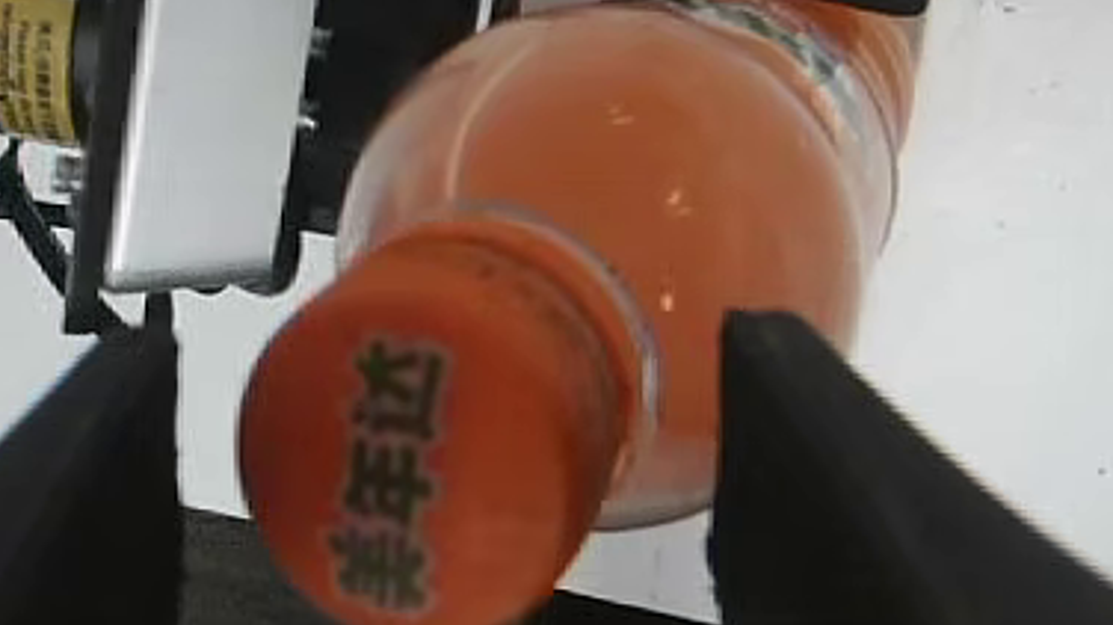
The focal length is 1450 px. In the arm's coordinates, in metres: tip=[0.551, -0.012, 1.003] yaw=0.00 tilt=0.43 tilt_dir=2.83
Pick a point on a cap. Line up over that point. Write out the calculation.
Cap: at (436, 466)
Going straight down, the gripper lands at: (450, 421)
Gap right in the image ≈ 0.003 m
Gap up in the image ≈ 0.002 m
Image right, in the arm's axes = (cos(yaw), sin(yaw)) = (cos(0.00), sin(0.00)) = (1.000, 0.000)
Image up, in the arm's axes = (-sin(yaw), cos(yaw)) = (0.000, 1.000)
Move = gap right × image right + gap up × image up = 0.003 × (1.000, 0.000) + 0.002 × (0.000, 1.000) = (0.003, 0.002) m
Goal = tip + move = (0.551, -0.012) + (0.003, 0.002) = (0.554, -0.010) m
Distance to move = √(0.003² + 0.002²) = 0.004 m
Lined up to begin with (within 0.02 m)? 0.004 < 0.02, so yes
